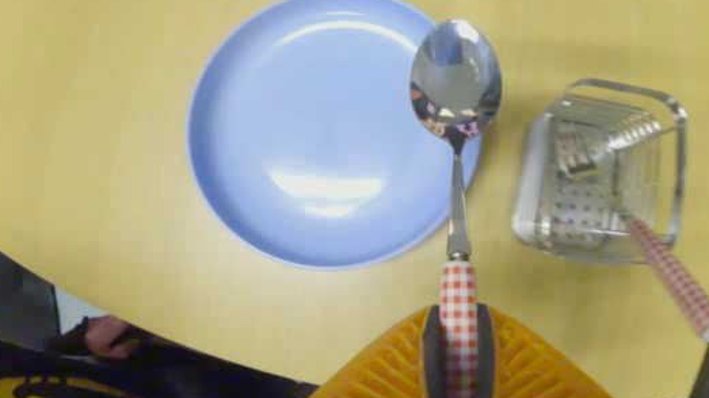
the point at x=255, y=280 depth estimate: 12.6 in
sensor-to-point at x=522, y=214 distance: 10.8 in
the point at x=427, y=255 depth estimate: 11.7 in
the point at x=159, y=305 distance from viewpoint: 13.3 in
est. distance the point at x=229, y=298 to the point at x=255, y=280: 1.1 in
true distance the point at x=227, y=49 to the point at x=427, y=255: 8.7 in
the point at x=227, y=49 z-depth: 11.9 in
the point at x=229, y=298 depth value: 12.8 in
